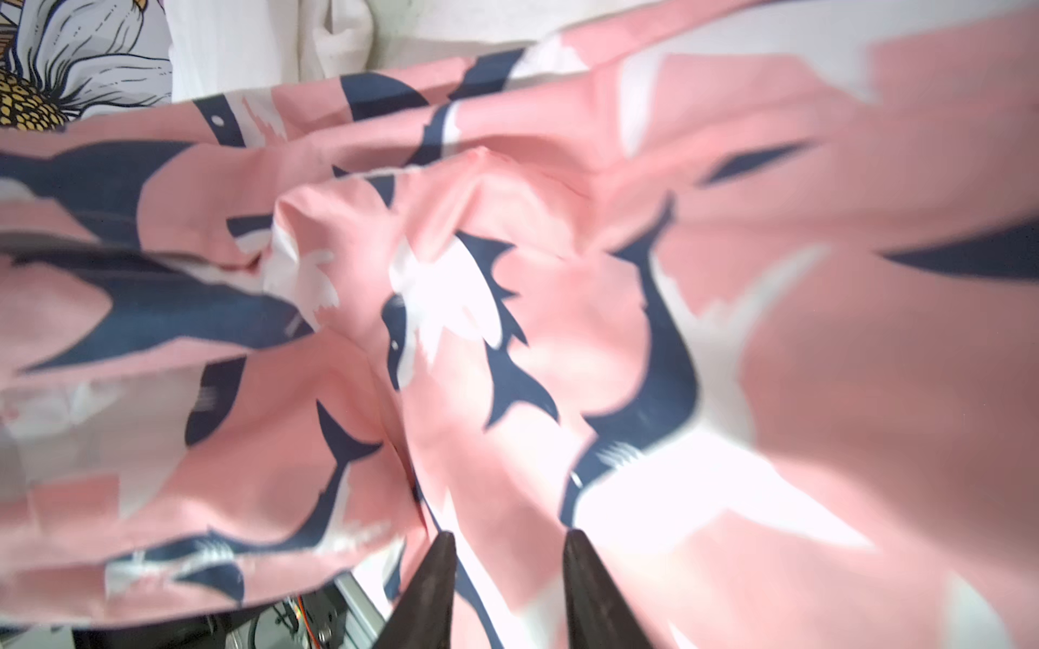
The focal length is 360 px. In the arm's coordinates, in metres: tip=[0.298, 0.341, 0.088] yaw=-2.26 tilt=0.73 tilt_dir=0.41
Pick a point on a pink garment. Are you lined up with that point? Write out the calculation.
Pink garment: pixel (669, 318)
Where the gripper would land if it went straight down: (614, 450)
Error right in the picture ~ 0.018 m
Error up in the picture ~ 0.051 m
Picture right, in the arm's axes = (cos(yaw), sin(yaw)) = (cos(-2.26), sin(-2.26)) = (-0.636, -0.772)
Picture up, in the arm's axes = (-sin(yaw), cos(yaw)) = (0.772, -0.636)
Move = error right * picture right + error up * picture up = 0.018 * (-0.636, -0.772) + 0.051 * (0.772, -0.636) = (0.028, -0.046) m
New position = tip + move = (0.298, 0.341) + (0.028, -0.046) = (0.326, 0.295) m
Length of the move = sqrt(0.028**2 + (-0.046)**2) = 0.054 m
Lined up (within 0.02 m)? 0.054 >= 0.02, so no
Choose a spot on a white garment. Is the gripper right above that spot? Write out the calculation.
White garment: pixel (272, 52)
Where the gripper would land if it went straight down: (614, 450)
Error right in the picture ~ -0.217 m
Error up in the picture ~ 0.196 m
Picture right, in the arm's axes = (cos(yaw), sin(yaw)) = (cos(-2.26), sin(-2.26)) = (-0.636, -0.772)
Picture up, in the arm's axes = (-sin(yaw), cos(yaw)) = (0.772, -0.636)
Move = error right * picture right + error up * picture up = -0.217 * (-0.636, -0.772) + 0.196 * (0.772, -0.636) = (0.289, 0.043) m
New position = tip + move = (0.298, 0.341) + (0.289, 0.043) = (0.587, 0.384) m
Length of the move = sqrt(0.289**2 + 0.043**2) = 0.292 m
Lined up (within 0.02 m)? 0.292 >= 0.02, so no
